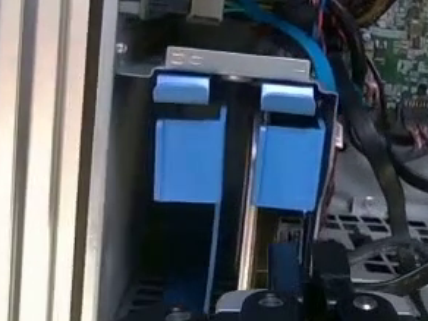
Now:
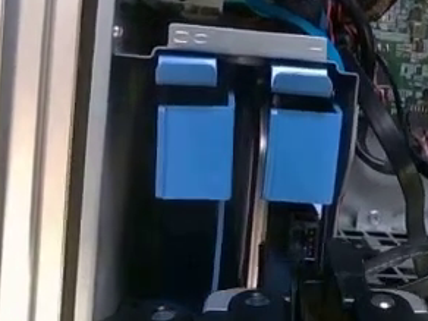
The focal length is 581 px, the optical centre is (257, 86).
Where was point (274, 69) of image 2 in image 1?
[264, 87]
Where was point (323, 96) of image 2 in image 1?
[307, 114]
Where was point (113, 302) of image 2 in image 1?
[121, 284]
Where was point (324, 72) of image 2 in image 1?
[309, 90]
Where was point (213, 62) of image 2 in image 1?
[206, 82]
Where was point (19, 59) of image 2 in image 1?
[38, 49]
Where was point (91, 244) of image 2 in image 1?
[97, 241]
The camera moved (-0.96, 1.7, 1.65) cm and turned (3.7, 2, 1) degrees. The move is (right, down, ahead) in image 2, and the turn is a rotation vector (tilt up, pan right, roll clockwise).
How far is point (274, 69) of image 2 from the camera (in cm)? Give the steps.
In image 1: (264, 87)
Lens distortion: small
With the camera's turn undone = (264, 87) rotated by (-3.7, -2, -1) degrees = (244, 125)
Parallax in y = 125 - 69 = 56 px
Pixels from centre = 125 - 86 = 39 px
Depth = (focal length × move down - pixels from centre × move ahead) / parallax = (581 × 1.7 - 39 × 1.65) / 56 = (987.7 - 64.35) / 56 = 923.35 / 56 = 16.5 cm
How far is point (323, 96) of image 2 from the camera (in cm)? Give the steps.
In image 1: (307, 114)
Lens distortion: small
With the camera's turn undone = (307, 114) rotated by (-3.7, -2, -1) degrees = (288, 151)
Parallax in y = 151 - 96 = 55 px
Pixels from centre = 151 - 86 = 65 px
Depth = (focal length × move down - pixels from centre × move ahead) / parallax = (581 × 1.7 - 65 × 1.65) / 55 = (987.7 - 107.25) / 55 = 880.45 / 55 = 16.0 cm
